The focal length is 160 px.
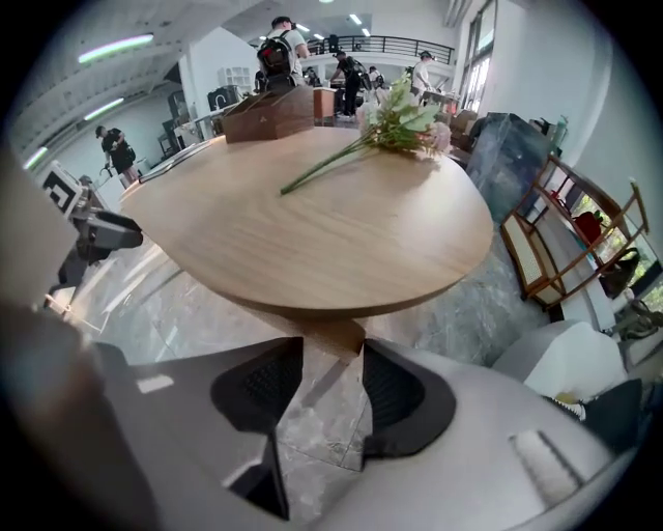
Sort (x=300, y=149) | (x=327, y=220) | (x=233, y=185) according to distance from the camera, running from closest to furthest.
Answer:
1. (x=327, y=220)
2. (x=233, y=185)
3. (x=300, y=149)

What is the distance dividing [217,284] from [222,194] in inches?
4.06

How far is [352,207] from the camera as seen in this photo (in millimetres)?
102

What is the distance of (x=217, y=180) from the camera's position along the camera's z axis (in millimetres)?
142

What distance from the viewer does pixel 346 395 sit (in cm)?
35.0

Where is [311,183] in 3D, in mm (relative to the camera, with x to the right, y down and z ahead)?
(-19, -68, 126)

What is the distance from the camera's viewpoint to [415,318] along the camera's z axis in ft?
1.597

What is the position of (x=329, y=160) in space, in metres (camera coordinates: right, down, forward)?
(-0.004, -0.099, 0.136)

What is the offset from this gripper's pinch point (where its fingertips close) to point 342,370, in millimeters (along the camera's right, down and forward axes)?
(32, 260, 287)

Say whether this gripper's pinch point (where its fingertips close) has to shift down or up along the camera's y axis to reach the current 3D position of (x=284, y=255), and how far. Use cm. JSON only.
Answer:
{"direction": "up", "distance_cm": 5.6}

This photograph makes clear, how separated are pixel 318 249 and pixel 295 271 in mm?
17

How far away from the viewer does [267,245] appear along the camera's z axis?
0.080 metres

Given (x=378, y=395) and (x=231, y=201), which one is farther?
(x=231, y=201)

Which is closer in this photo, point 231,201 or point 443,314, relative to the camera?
point 231,201

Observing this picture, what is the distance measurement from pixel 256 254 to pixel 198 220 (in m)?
0.074

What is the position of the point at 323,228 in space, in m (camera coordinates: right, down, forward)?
(-0.006, -0.019, 0.089)

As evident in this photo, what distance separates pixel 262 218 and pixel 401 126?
0.735 ft

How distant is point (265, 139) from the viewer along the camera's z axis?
27.3 centimetres

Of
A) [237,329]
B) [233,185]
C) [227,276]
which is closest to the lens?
[227,276]

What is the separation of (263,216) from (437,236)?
0.114 metres

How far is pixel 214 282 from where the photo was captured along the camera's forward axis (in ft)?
0.216

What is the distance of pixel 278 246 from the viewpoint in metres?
0.080

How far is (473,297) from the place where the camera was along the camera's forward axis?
1.743 feet

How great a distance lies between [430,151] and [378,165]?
4.41 inches

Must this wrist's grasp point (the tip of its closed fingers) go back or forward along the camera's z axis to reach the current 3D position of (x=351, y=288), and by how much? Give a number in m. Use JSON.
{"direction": "back", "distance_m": 0.041}

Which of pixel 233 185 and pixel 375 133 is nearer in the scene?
pixel 233 185

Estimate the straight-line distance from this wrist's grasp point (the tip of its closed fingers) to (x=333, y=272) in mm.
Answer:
60
